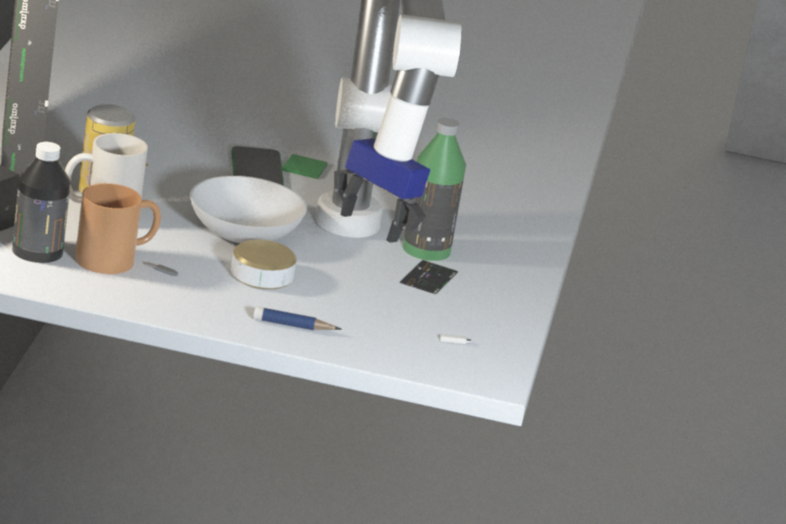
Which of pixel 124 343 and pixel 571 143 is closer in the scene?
pixel 571 143

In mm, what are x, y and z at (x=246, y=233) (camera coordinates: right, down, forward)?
(-196, -38, 3822)

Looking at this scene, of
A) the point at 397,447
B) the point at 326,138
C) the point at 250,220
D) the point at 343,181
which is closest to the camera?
the point at 343,181

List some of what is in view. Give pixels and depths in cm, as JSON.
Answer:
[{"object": "bottle", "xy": [438, 195], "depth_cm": 386.6}, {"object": "phone", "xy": [257, 164], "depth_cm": 409.0}]

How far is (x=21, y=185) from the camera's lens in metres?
3.697

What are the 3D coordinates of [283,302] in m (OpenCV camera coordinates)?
(-0.143, 0.053, 3.733)

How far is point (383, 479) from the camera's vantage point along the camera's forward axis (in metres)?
4.984

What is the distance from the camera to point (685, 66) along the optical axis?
698.0 centimetres

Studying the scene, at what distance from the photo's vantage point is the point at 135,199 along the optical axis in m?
3.747

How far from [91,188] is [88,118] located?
0.570 ft

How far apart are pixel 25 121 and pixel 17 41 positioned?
11.7cm

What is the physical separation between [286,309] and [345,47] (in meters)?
0.938

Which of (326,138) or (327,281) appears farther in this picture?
(326,138)

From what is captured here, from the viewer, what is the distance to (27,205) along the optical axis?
369.8 centimetres

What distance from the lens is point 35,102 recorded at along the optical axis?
3839 millimetres

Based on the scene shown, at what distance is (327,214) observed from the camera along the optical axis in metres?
3.928

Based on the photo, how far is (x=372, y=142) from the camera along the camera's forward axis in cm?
361.9

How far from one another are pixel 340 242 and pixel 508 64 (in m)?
0.788
